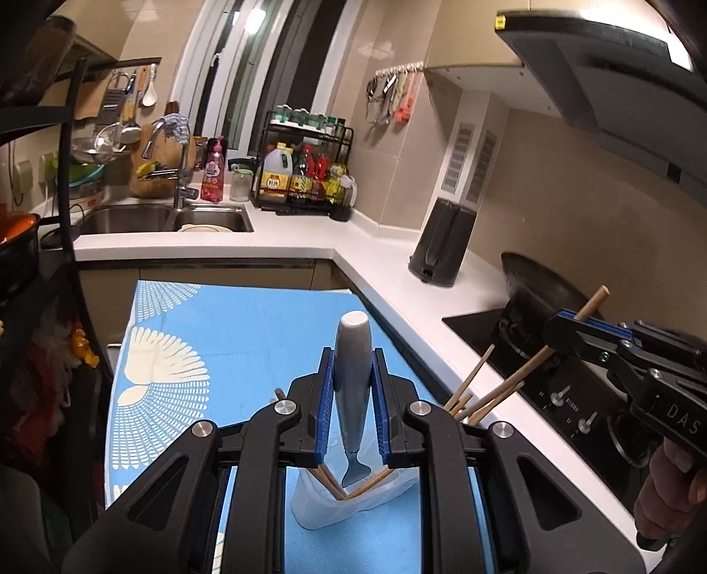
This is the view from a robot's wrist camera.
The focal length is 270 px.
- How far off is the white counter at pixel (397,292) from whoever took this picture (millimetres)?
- Roughly 677 mm
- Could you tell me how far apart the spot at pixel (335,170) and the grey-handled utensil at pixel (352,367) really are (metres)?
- Roughly 1.203 m
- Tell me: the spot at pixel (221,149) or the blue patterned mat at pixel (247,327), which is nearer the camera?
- The blue patterned mat at pixel (247,327)
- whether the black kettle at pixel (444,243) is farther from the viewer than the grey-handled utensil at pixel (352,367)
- Yes
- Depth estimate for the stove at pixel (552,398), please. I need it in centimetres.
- Roughly 39.0 cm
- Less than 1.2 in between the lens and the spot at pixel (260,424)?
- No
